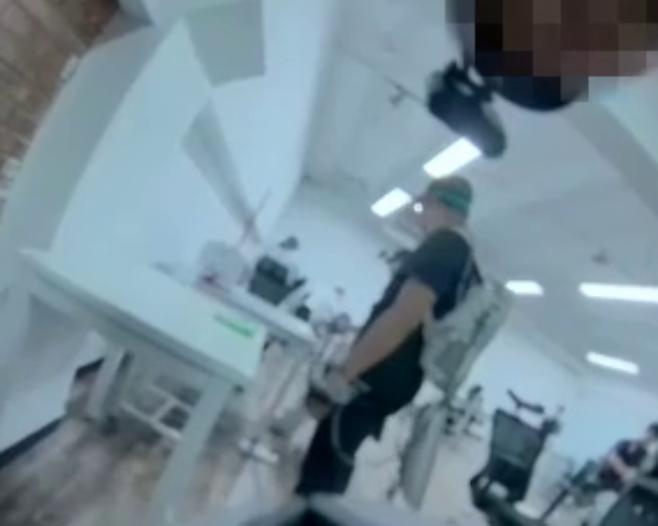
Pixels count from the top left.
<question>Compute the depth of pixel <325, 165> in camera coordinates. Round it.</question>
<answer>It's about 527 cm away.</answer>
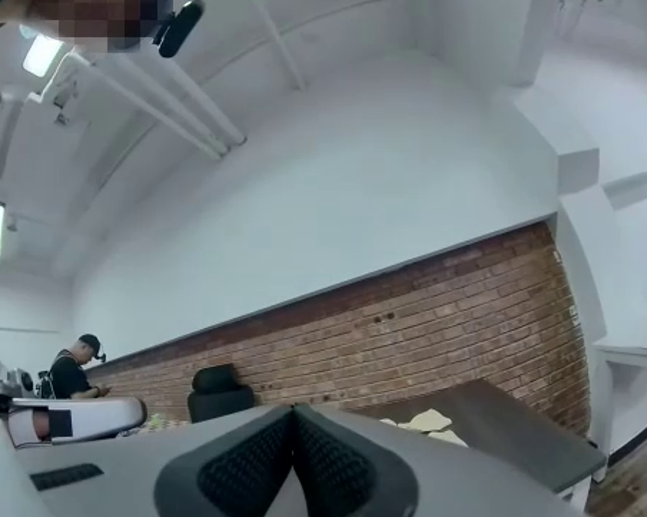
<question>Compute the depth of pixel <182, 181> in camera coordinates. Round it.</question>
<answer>It's about 169 cm away.</answer>
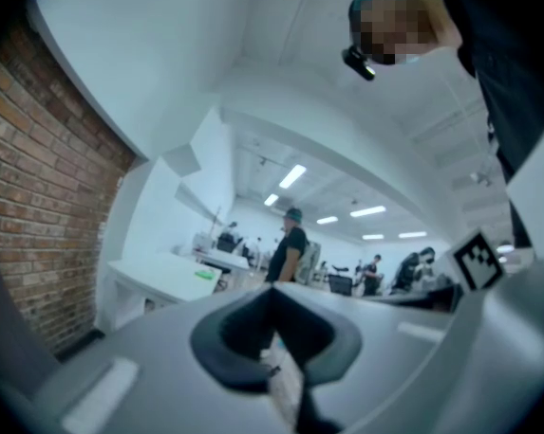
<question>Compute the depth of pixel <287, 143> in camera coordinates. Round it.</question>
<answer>It's about 129 cm away.</answer>
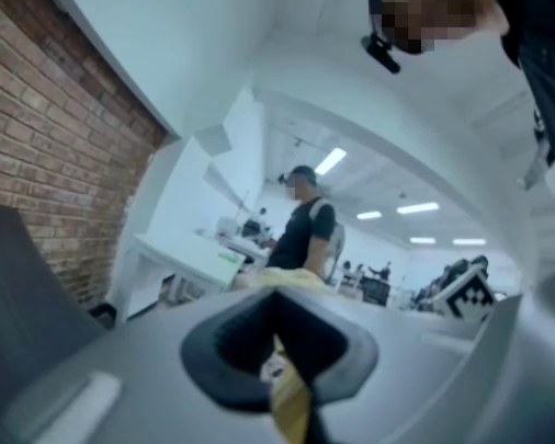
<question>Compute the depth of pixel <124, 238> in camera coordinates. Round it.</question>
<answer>It's about 83 cm away.</answer>
